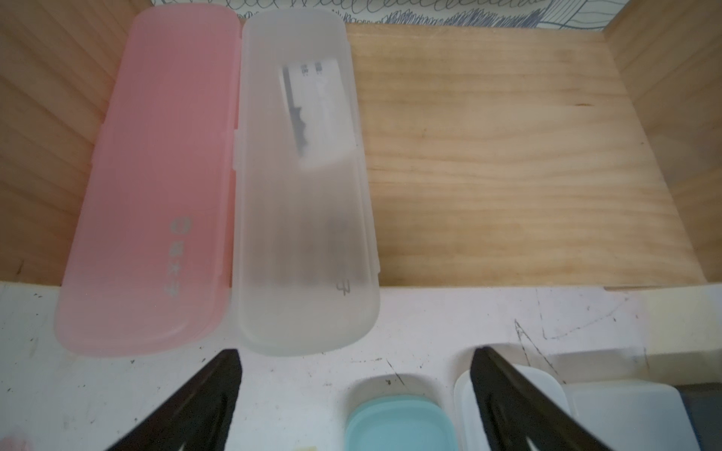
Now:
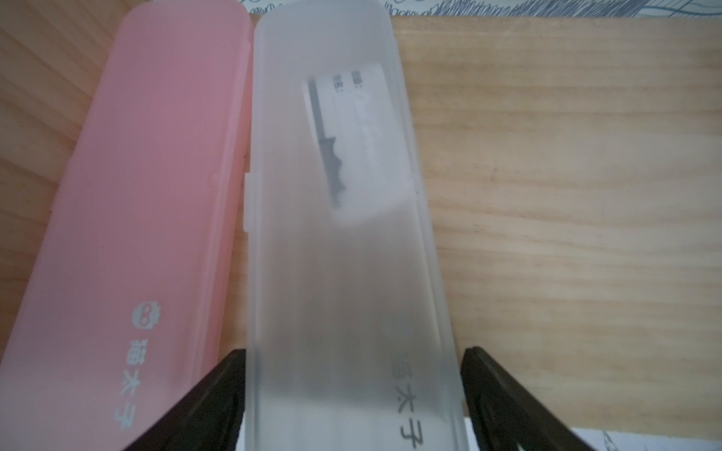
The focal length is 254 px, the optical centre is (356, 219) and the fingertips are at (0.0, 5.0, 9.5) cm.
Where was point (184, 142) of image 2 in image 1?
[195, 111]
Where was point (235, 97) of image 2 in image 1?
[233, 79]
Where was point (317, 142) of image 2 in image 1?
[288, 110]
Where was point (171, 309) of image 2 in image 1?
[199, 220]
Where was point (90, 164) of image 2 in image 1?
[120, 128]
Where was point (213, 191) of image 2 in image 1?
[222, 144]
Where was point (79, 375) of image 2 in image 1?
[134, 268]
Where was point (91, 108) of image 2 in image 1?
[115, 88]
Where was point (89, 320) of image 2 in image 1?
[136, 232]
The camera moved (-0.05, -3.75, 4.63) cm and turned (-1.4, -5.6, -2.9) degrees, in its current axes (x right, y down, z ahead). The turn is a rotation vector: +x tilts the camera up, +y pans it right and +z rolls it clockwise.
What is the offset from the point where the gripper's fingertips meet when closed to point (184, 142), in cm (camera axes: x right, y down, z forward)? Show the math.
Same point in image 1: (195, 111)
Lens distortion: small
Corrected for the turn = (195, 111) rotated by (1.4, 5.6, 2.9) degrees = (232, 103)
Disparity in x = 232 - 184 = 48 px
Pixels from centre = 232 - 356 = -124 px
Depth = (focal length · move right - pixels from centre · move ahead) / disparity = (254 · (-0.05) - (-124) · 4.63) / 48 = (-12.7 - (-574.12)) / 48 = 561.42 / 48 = 11.7 cm
Right of the camera ≈ -7.9 cm
Down from the camera ≈ -3.3 cm
Offset = (right, down, depth) - fingertips = (-7.9, -3.3, 11.7) - (0.0, 5.0, 9.5) = (-7.9, -8.3, 2.2) cm
Between the fingers? no
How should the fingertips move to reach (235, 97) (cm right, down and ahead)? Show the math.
Same point in image 1: (233, 79)
Lens distortion: small
Corrected for the turn = (233, 79) rotated by (1.4, 5.6, 2.9) degrees = (268, 71)
Disparity in x = 268 - 235 = 33 px
Pixels from centre = 268 - 356 = -88 px
Depth = (focal length · move right - pixels from centre · move ahead) / disparity = (254 · (-0.05) - (-88) · 4.63) / 33 = (-12.7 - (-407.44)) / 33 = 394.74 / 33 = 12.0 cm
Right of the camera ≈ -5.7 cm
Down from the camera ≈ -5.4 cm
Offset = (right, down, depth) - fingertips = (-5.7, -5.4, 12.0) - (0.0, 5.0, 9.5) = (-5.7, -10.4, 2.5) cm
Between the fingers? no
